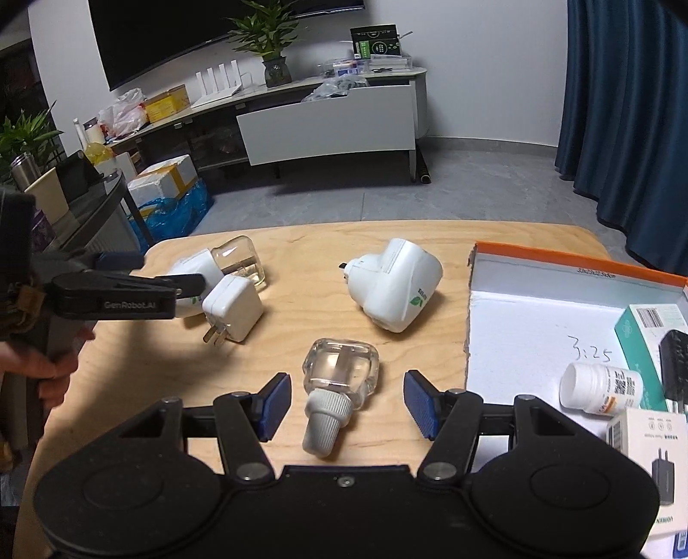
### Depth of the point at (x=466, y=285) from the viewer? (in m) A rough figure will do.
0.25 m

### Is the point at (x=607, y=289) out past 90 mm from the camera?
yes

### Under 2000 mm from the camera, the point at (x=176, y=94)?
yes

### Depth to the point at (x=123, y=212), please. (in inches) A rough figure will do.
23 in

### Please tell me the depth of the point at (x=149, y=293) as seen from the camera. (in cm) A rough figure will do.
16 cm

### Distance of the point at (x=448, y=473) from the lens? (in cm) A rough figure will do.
6 cm

